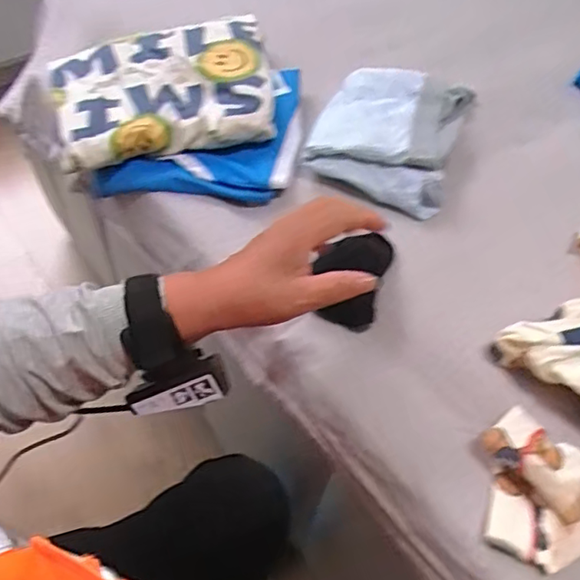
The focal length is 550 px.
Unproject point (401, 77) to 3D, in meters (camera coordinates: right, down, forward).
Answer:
(0.137, -0.261, 0.673)

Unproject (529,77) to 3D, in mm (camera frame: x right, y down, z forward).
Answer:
(359, -319, 822)

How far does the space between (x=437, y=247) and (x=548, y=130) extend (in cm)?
28.8

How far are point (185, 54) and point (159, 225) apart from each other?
0.714ft

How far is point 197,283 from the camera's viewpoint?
37.0 centimetres

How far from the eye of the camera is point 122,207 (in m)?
0.613

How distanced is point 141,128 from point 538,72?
0.619 metres

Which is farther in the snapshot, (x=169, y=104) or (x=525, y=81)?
(x=525, y=81)

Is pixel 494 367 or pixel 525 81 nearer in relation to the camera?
pixel 494 367

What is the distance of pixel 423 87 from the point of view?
2.142ft

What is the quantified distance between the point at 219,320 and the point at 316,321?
138 mm

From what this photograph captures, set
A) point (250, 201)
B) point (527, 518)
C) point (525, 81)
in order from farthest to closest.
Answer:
point (525, 81), point (250, 201), point (527, 518)

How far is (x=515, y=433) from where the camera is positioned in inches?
17.45

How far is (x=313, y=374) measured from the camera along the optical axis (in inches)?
18.31

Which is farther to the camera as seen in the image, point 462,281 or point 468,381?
point 462,281

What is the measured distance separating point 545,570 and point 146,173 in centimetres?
50.4

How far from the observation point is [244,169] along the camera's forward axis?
1.908 ft

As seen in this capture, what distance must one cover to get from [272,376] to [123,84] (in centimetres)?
37.1

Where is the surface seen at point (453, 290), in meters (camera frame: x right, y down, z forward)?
(0.155, 0.000, 0.518)

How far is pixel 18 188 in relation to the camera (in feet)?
4.182

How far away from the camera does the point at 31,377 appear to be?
34.0cm

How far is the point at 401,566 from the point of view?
0.787 meters

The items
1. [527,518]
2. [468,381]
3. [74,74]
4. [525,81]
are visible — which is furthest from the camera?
[525,81]
